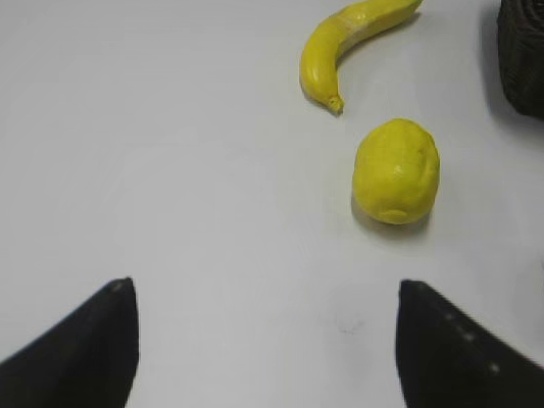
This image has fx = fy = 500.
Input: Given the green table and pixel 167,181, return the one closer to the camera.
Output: I'd need a view that shows the green table, and this one doesn't.
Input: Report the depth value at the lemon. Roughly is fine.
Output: Estimated at 34 cm.
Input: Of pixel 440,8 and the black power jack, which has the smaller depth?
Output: I can't see the black power jack here.
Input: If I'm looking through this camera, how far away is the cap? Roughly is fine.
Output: This photo doesn't show any cap.
